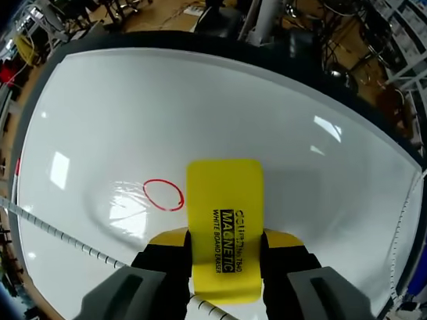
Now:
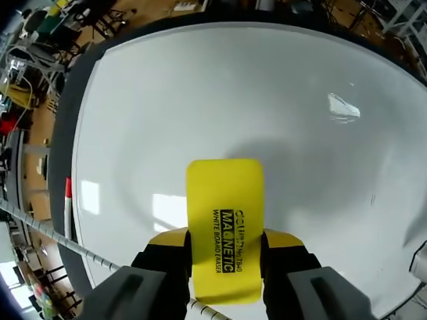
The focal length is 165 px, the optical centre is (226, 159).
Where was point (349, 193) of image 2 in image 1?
hidden
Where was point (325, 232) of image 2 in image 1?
hidden
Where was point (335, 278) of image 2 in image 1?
on the gripper
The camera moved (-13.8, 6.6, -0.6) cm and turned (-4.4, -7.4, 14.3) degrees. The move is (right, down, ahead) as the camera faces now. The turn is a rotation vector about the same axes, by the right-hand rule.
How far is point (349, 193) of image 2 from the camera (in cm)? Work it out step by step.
In image 1: hidden, so can't triangulate
Estimated depth ~ 14.7 cm
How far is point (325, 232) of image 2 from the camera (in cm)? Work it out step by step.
In image 1: hidden, so can't triangulate
Estimated depth ~ 14.7 cm
